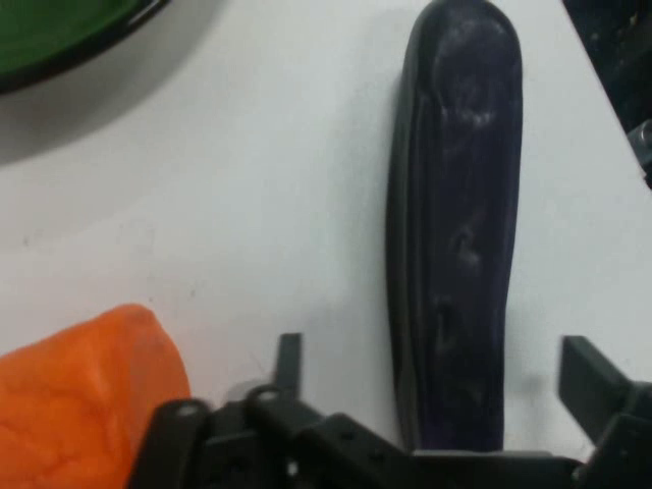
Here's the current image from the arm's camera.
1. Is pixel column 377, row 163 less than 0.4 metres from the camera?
yes
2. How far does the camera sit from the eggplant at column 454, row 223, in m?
I'd estimate 0.194 metres.
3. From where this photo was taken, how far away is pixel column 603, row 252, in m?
Maybe 0.223 metres.
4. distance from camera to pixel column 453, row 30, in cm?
Approximately 19.9 centimetres.
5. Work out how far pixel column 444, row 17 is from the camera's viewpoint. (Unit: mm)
It's about 200 millimetres away.
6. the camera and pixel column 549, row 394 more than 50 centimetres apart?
no
